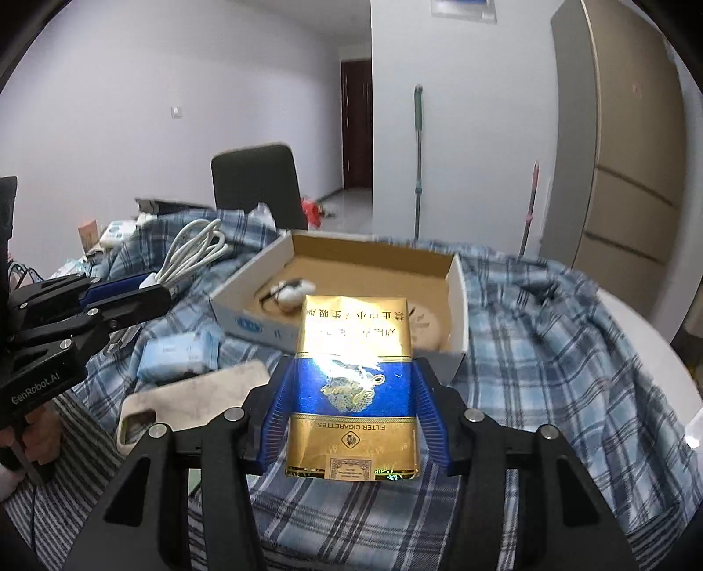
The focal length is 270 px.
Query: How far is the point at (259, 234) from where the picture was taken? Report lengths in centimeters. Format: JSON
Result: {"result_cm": 40}
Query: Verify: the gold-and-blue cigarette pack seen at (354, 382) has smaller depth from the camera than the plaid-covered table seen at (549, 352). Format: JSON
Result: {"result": true}
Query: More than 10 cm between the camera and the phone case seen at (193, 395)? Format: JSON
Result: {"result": true}
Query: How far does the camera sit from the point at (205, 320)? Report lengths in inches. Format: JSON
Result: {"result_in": 11}
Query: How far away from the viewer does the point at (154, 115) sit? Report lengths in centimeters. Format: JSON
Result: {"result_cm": 107}
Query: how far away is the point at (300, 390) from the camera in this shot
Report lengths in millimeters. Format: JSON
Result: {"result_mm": 107}
